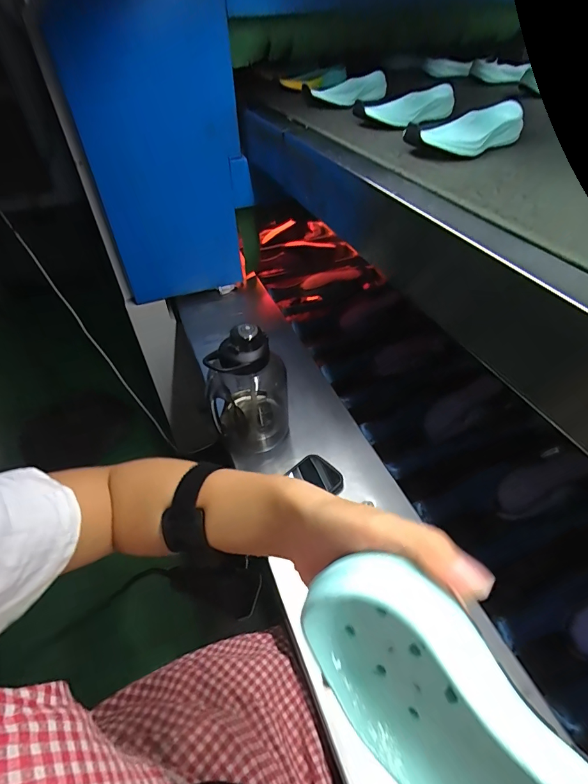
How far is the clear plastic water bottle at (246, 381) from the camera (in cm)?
67.0
